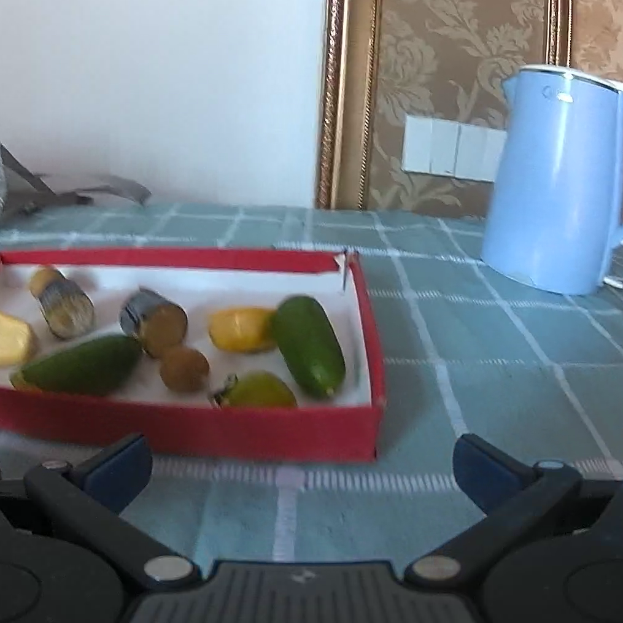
Query: Could you tell me the width of the yellow fruit at [236, 328]?
Result: I'd say 1.5 inches.
Query: The tray at [338, 431] to the yellow fruit at [236, 328], how far?
Result: That's roughly 4.2 inches.
Query: Who's farther from the camera here, the tray or the blue kettle?
Result: The blue kettle lies farther out.
Query: Depth to the yellow fruit at [236, 328], please.
Result: Roughly 10.8 inches from the viewpoint.
